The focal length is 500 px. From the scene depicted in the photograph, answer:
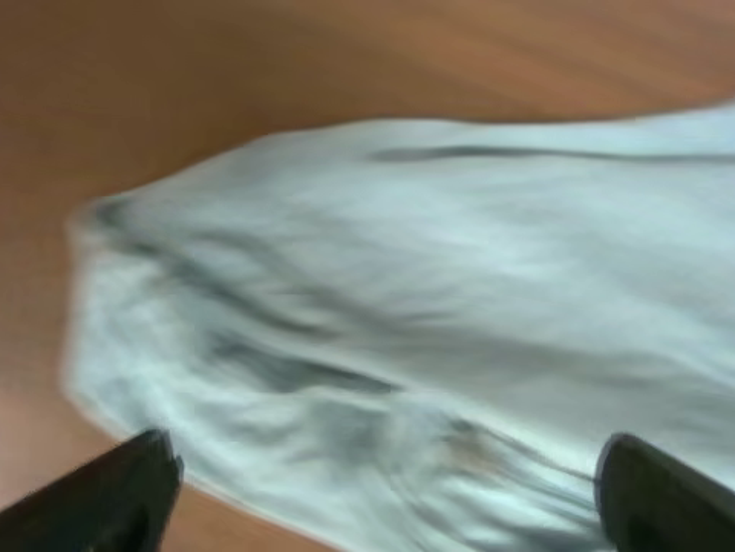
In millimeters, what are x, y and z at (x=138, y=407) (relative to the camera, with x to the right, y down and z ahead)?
(-125, 71, 275)

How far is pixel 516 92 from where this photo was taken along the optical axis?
314 mm

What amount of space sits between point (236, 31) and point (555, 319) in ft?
0.88

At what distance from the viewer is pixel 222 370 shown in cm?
27.9

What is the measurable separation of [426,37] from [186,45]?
155 mm

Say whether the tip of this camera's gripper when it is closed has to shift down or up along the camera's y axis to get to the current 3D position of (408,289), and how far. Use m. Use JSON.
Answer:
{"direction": "up", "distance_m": 0.027}

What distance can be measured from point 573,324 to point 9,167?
347 mm

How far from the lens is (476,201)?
0.982 ft

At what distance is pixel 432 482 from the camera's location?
26.7 cm

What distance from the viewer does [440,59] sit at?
31.9 cm

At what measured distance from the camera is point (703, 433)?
0.27 m

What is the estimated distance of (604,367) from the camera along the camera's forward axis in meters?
0.28

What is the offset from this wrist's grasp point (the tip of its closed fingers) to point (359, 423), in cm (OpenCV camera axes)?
(-0.8, 4.6, 17.8)

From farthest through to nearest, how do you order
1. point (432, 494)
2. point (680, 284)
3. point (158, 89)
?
point (158, 89)
point (680, 284)
point (432, 494)

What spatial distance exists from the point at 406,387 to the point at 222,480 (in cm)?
11.0

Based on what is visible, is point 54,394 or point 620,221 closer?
point 54,394

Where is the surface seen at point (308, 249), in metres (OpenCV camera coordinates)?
(-0.034, -0.016, 0.293)

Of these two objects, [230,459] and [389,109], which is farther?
[389,109]

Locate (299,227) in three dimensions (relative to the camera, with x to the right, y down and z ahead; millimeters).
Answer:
(-40, -28, 296)

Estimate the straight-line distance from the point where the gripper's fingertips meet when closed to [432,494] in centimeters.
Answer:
19.3

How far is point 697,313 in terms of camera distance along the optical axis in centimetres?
28.7

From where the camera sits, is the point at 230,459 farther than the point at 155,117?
No

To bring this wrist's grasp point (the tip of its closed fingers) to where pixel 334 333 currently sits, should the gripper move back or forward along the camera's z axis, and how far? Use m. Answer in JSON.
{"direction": "forward", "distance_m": 0.188}

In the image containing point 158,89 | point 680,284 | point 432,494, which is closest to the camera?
point 432,494

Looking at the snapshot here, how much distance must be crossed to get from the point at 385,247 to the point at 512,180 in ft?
0.29

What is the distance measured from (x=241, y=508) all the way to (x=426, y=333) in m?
0.14

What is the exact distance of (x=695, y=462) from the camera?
0.27 metres
